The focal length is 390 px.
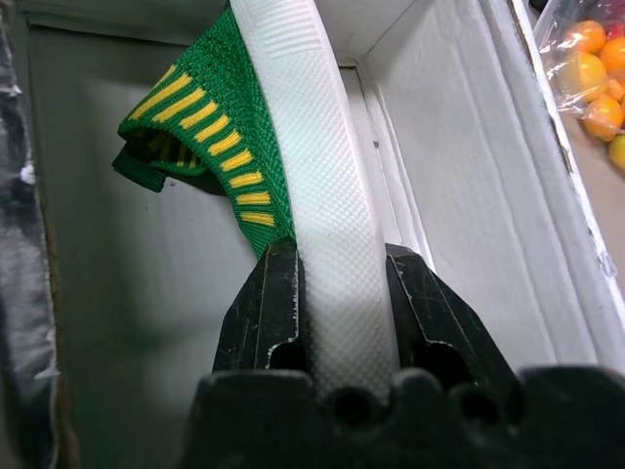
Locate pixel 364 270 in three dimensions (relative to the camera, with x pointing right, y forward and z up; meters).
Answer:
(0.011, 0.078, -0.007)

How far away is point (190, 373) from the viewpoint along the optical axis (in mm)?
108

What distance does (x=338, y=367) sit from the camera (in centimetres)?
7.2

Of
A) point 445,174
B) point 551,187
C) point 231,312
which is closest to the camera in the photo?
point 231,312

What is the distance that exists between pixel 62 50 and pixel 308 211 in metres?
0.10

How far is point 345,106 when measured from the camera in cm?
8.9

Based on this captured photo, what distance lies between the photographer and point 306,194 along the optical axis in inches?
3.32

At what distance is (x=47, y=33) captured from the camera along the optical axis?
4.52 inches

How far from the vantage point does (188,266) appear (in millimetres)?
118

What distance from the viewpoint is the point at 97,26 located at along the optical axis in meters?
0.12

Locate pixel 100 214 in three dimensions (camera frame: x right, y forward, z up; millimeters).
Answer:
(-60, 110, 6)

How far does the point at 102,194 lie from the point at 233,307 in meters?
0.07

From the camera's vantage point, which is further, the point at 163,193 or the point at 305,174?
the point at 163,193

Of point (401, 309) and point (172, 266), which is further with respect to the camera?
point (172, 266)

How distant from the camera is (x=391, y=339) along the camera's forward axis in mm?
75

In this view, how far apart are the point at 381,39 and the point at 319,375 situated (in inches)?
5.67

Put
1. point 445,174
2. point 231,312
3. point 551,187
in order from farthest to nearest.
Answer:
point 445,174, point 551,187, point 231,312

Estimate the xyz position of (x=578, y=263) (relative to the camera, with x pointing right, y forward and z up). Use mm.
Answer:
(74, 104, -8)

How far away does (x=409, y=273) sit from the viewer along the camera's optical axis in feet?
0.26

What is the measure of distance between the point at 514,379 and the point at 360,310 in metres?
0.03

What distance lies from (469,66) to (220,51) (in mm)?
80

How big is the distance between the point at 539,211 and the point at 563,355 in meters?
0.04

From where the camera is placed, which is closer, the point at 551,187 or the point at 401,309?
the point at 401,309
